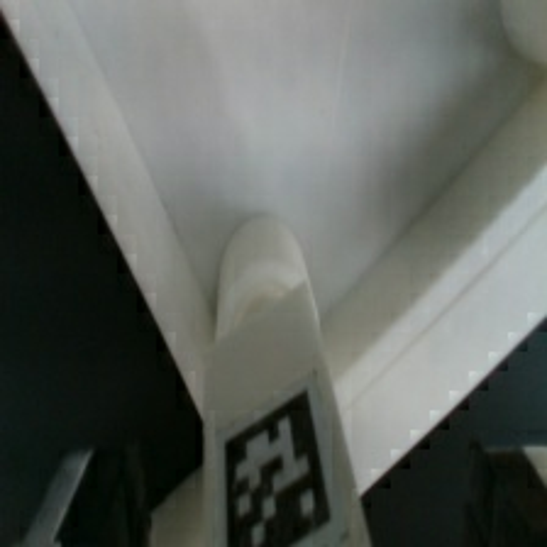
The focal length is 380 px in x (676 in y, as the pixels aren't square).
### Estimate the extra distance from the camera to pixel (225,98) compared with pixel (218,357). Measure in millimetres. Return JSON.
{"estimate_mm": 26}

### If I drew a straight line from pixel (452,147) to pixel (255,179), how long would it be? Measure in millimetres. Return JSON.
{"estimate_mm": 72}

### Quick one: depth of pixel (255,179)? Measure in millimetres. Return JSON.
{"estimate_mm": 137}

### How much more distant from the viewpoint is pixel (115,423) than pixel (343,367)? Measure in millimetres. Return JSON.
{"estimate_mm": 24}

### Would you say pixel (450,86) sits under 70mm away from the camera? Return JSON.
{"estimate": false}

